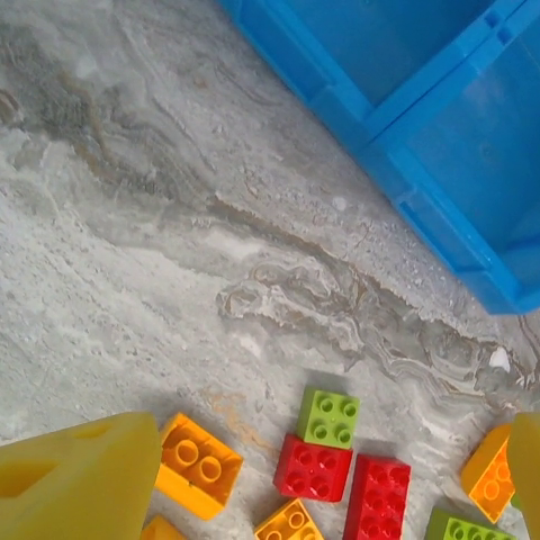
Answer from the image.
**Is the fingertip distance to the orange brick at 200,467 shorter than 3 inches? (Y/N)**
N

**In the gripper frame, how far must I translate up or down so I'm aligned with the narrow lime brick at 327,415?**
down 0.127 meters

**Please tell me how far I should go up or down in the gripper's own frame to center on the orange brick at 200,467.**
down 0.124 meters

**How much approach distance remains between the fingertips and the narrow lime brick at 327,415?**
0.139 meters

